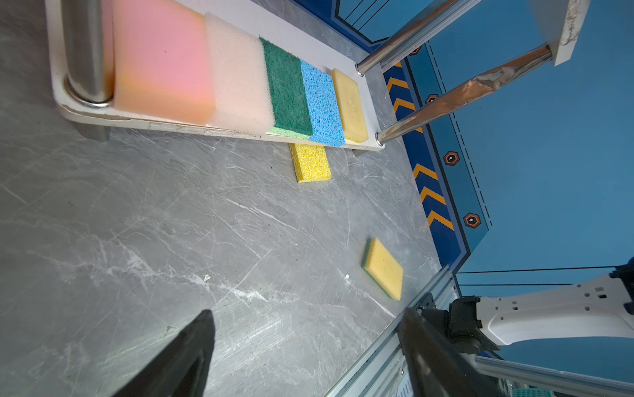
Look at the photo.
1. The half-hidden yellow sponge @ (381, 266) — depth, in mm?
Roughly 455 mm
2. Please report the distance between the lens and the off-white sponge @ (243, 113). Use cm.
Roughly 23.2 cm
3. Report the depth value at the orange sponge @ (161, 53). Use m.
Roughly 0.185 m
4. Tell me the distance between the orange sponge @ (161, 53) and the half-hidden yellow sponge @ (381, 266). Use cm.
Roughly 45.7 cm
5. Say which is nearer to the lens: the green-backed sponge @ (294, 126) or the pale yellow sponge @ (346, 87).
The green-backed sponge
